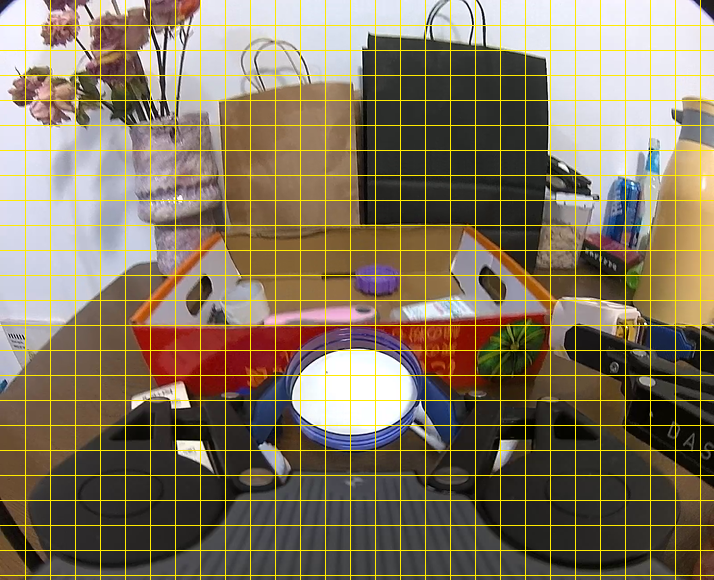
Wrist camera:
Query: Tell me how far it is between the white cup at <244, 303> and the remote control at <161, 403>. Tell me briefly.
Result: Estimated: 20.9 cm.
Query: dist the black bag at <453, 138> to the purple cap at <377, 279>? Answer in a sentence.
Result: It's about 21.0 cm.
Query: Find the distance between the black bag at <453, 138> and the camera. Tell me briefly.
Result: About 38.1 cm.
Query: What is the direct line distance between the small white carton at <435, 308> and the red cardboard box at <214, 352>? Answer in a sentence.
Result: It comes to 18.1 cm.
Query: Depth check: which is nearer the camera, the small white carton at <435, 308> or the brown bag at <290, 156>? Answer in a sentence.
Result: Pretty sure it's the small white carton.
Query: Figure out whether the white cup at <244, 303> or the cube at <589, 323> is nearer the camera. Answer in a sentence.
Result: The closer one is the cube.
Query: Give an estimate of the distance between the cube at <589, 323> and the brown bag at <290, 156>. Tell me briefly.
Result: Just about 41.5 cm.
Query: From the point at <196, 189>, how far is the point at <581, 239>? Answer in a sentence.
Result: My estimate is 59.6 cm.
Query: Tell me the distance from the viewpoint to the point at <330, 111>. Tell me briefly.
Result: Around 40.7 cm.
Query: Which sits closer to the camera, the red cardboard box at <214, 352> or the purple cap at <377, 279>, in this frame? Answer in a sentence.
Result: The red cardboard box is closer to the camera.
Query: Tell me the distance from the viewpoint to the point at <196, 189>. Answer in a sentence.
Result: The point at <196, 189> sits about 41.1 cm away.
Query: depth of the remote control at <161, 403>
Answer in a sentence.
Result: The camera is 8.5 cm from the remote control at <161, 403>.
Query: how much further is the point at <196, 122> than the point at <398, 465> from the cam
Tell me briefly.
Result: Around 18.5 cm deeper.
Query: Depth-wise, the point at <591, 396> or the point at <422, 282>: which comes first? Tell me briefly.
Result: the point at <591, 396>
